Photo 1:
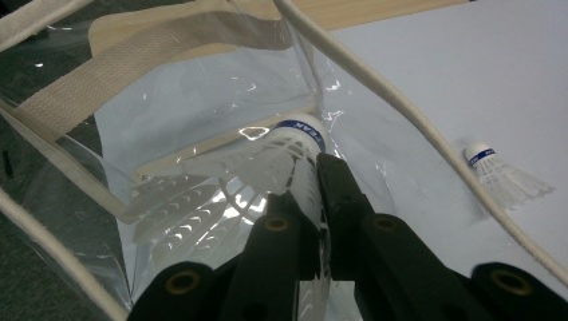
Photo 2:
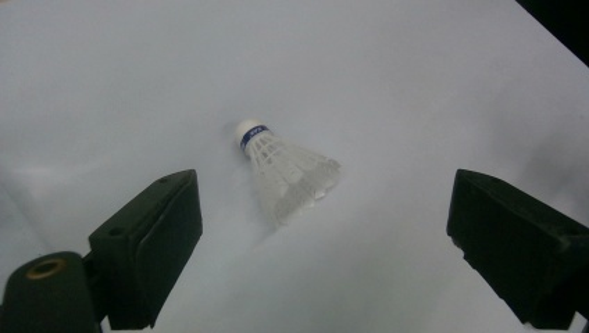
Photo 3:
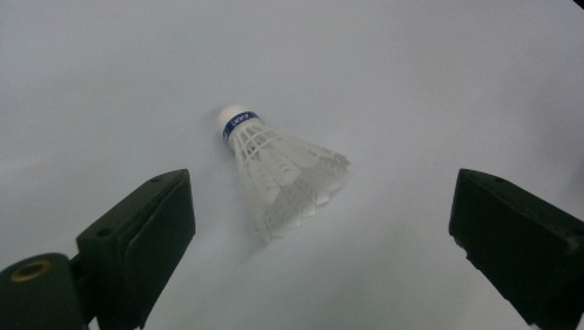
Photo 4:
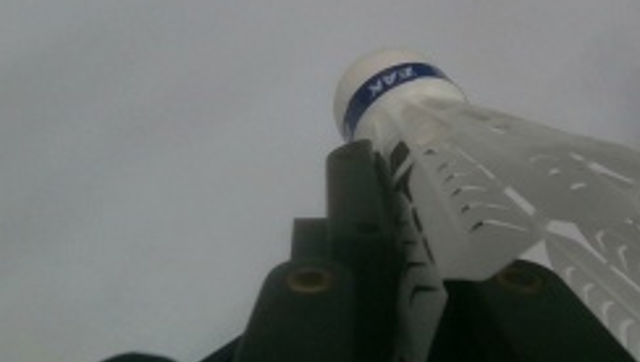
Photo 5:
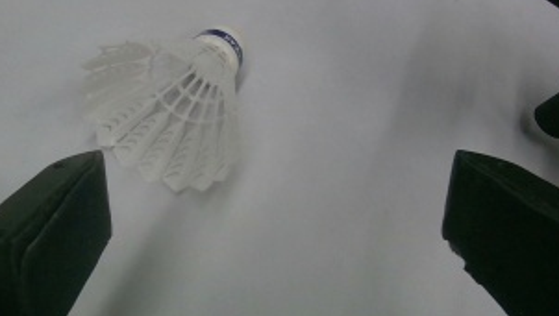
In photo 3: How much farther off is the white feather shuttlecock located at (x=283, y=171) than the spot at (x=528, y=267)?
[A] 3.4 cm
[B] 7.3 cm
B

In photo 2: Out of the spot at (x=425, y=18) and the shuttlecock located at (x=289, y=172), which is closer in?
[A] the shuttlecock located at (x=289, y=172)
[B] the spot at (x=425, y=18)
A

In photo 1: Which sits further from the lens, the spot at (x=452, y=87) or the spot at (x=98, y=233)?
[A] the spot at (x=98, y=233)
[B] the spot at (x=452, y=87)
B

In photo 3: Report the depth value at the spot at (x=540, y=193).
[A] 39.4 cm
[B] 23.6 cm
B

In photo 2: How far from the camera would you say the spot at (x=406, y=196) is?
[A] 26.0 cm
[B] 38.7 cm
A

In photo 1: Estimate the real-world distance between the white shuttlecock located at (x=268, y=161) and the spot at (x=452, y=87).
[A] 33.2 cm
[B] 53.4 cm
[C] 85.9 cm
A

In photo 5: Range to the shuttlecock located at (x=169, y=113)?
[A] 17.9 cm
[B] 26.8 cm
A

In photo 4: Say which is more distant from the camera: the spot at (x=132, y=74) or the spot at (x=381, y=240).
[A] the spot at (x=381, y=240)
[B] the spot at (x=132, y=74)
B

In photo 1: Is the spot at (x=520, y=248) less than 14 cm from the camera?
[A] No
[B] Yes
A

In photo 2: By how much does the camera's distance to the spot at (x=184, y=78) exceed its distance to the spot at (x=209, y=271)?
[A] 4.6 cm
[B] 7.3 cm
A

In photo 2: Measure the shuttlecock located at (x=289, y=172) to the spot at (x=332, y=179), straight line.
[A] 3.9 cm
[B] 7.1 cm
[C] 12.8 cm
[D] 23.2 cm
B

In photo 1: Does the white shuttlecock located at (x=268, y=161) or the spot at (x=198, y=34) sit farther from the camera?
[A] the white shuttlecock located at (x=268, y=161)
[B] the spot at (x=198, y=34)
B

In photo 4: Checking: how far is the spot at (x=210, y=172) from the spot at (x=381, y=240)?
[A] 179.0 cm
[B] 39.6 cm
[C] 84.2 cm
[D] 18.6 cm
D

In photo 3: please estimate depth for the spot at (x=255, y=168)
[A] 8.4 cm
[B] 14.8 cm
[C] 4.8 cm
B

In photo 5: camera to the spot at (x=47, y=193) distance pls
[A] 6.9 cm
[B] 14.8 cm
A

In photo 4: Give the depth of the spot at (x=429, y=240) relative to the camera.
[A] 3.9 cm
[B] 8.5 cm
B

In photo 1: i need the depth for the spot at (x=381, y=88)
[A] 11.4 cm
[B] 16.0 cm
A

